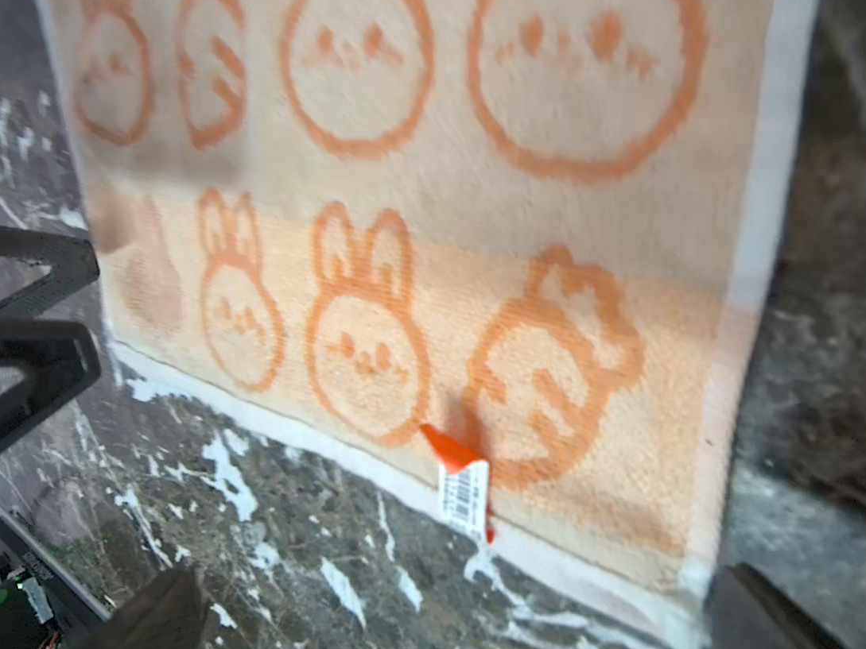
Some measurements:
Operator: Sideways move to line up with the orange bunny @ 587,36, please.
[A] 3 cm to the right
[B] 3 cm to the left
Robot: [A] 3 cm to the right
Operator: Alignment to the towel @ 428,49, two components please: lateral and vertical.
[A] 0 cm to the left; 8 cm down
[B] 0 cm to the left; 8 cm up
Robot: [B] 0 cm to the left; 8 cm up
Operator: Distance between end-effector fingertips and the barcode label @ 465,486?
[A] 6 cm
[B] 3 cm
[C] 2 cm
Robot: [A] 6 cm
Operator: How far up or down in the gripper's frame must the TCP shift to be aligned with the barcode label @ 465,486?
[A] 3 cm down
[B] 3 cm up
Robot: [A] 3 cm down
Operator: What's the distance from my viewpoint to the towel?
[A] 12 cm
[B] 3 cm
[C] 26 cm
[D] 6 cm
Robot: [A] 12 cm
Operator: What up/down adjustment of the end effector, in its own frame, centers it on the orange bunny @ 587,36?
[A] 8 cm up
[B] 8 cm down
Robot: [A] 8 cm up
